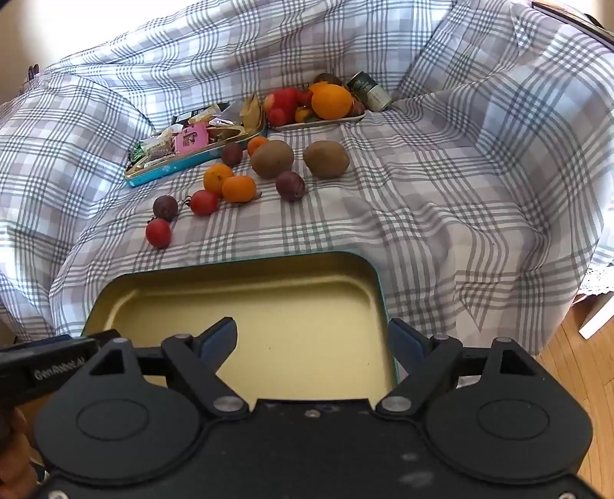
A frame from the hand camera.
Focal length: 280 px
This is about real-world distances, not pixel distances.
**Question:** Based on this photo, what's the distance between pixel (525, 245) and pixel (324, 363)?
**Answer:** Roughly 25.0 centimeters.

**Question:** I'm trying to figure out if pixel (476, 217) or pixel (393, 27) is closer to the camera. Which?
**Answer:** Pixel (476, 217).

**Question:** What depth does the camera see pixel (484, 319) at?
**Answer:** Roughly 28.3 centimeters.

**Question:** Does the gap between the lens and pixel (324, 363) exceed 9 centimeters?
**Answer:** Yep.

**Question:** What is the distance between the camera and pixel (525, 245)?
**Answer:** Roughly 25.7 centimeters.

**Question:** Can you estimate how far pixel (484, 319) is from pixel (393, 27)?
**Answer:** Roughly 55.3 centimeters.

